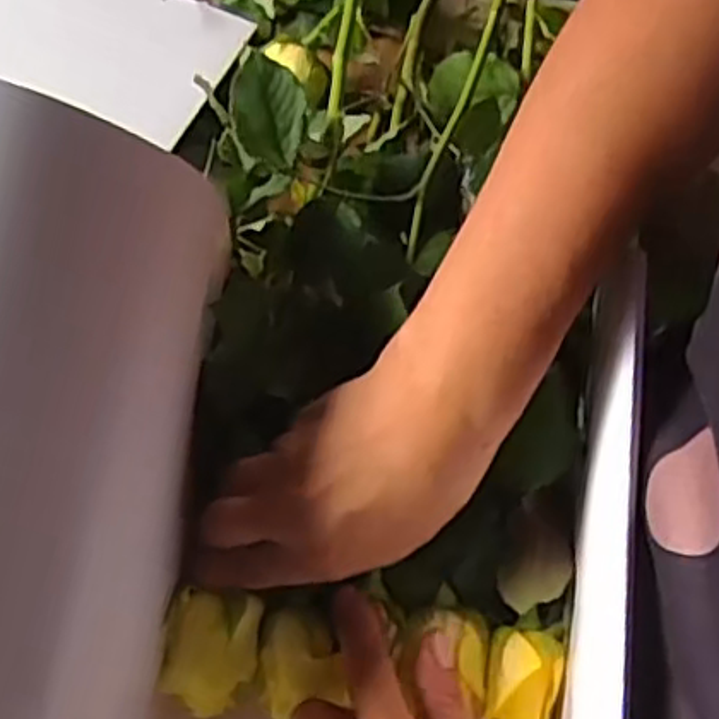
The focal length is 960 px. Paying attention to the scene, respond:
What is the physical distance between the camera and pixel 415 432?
32.8 cm

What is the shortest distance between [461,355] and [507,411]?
2.5cm

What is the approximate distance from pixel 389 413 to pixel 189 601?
0.115m

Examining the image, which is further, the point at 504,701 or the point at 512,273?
the point at 504,701

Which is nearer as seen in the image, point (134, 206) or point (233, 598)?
point (134, 206)

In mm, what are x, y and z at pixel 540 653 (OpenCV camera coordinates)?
(67, 109, 366)

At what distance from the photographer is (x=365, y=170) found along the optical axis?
45.0 cm

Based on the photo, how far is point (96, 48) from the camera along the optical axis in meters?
0.567

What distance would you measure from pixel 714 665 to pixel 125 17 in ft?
1.553

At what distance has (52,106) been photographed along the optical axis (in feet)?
1.029

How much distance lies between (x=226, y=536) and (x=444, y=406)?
101 mm

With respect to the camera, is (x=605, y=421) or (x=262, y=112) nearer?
(x=605, y=421)

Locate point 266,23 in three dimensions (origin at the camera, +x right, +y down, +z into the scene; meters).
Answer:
(-0.056, -0.203, 0.572)

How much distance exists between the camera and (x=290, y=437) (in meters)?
0.362

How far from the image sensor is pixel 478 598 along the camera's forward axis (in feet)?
1.281

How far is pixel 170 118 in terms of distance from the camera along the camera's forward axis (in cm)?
58.1

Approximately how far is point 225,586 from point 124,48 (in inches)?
13.68

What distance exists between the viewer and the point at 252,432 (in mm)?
383

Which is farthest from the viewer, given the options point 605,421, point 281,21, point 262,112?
point 281,21

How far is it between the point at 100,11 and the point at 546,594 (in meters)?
0.421

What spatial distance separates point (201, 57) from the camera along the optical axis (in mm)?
560

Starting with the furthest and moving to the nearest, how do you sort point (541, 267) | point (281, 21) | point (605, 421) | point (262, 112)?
point (281, 21)
point (262, 112)
point (605, 421)
point (541, 267)

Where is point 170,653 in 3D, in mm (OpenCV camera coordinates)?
(-72, 112, 370)
